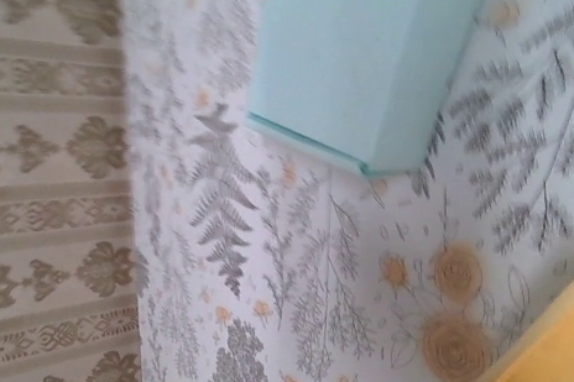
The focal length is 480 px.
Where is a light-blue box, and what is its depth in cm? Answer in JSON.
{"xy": [364, 38], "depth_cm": 21.7}
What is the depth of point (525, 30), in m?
0.20
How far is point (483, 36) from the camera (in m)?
0.22
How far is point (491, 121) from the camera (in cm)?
22.0
